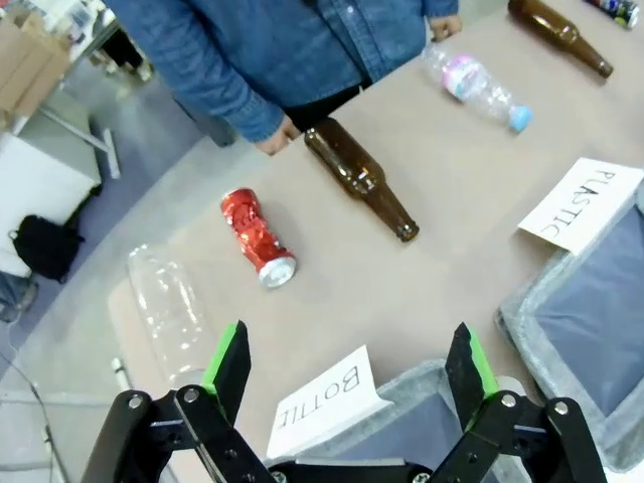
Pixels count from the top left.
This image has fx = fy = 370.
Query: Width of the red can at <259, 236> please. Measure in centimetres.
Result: 4.2 centimetres
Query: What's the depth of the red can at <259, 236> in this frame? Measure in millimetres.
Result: 443 millimetres
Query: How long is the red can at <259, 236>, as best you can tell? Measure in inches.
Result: 5.5 inches
